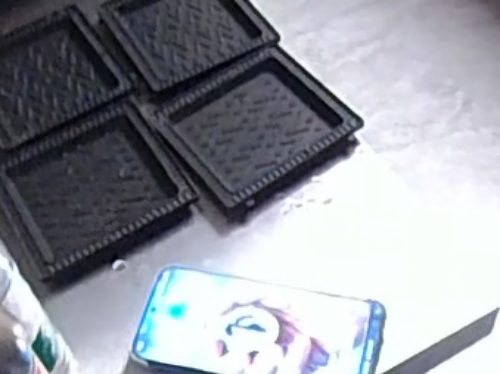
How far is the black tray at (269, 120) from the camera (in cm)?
70.0
